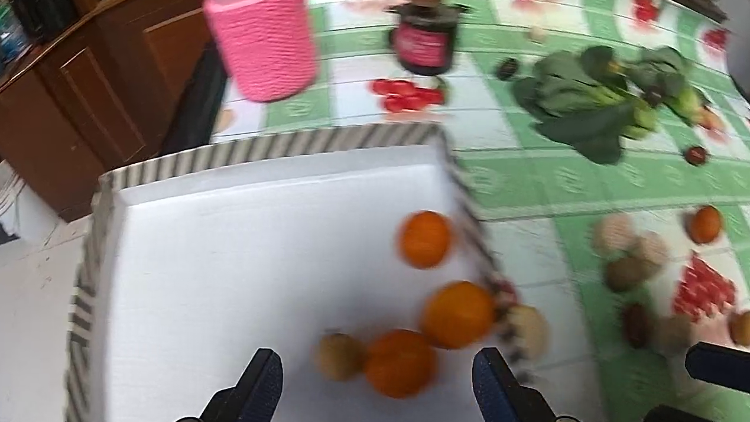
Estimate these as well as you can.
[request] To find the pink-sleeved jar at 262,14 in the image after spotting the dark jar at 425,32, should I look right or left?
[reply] left
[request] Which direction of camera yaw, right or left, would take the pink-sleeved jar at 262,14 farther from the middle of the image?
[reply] right
